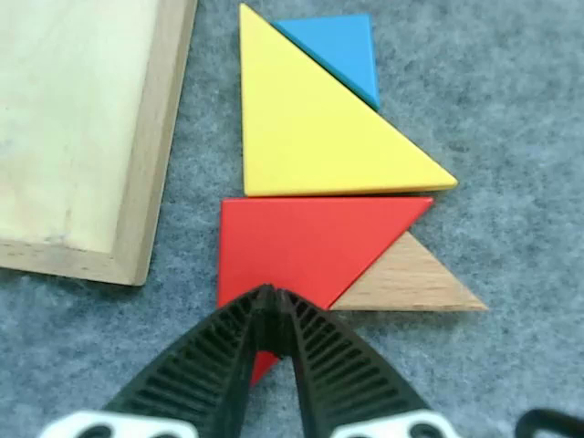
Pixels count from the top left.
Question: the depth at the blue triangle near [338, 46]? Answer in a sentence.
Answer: The picture puts the blue triangle near [338, 46] at a depth of 14.2 centimetres.

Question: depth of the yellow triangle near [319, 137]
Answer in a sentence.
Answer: Measured from the camera, the yellow triangle near [319, 137] is 13.7 centimetres away.

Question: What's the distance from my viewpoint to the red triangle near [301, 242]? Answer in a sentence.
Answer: The distance from the camera to the red triangle near [301, 242] is 13.2 centimetres.

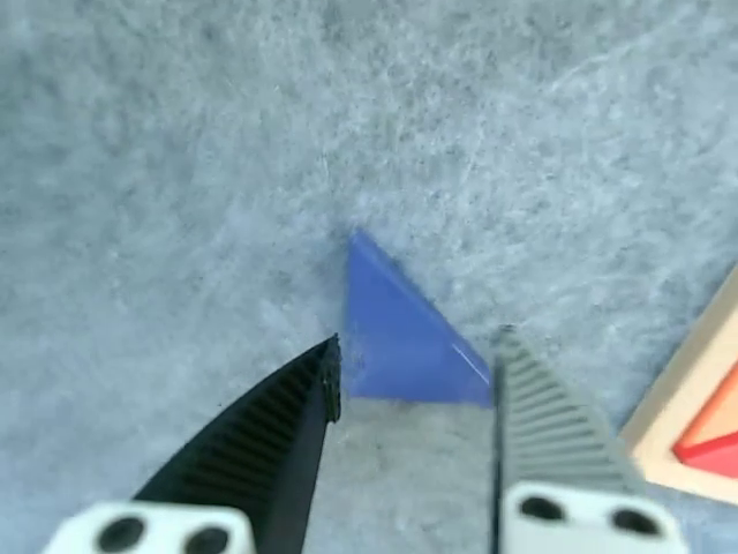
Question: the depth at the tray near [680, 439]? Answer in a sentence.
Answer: The picture puts the tray near [680, 439] at a depth of 14.8 centimetres.

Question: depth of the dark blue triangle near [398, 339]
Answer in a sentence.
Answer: Measured from the camera, the dark blue triangle near [398, 339] is 14.0 centimetres away.

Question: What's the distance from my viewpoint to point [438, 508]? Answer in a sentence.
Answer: The distance from the camera to point [438, 508] is 17.2 centimetres.

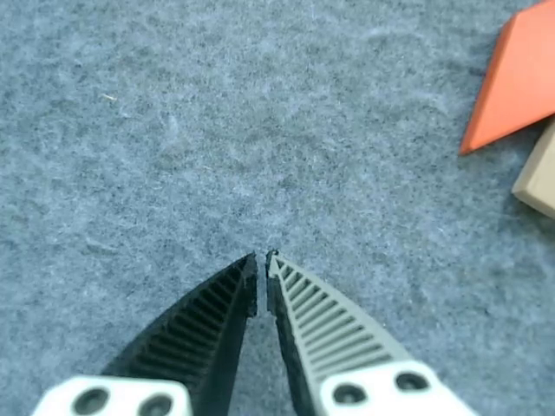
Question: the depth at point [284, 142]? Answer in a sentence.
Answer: The picture puts point [284, 142] at a depth of 13.7 centimetres.

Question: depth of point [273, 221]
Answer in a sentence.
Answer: Measured from the camera, point [273, 221] is 13.5 centimetres away.

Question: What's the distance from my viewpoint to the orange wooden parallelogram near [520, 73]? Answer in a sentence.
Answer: The distance from the camera to the orange wooden parallelogram near [520, 73] is 12.6 centimetres.

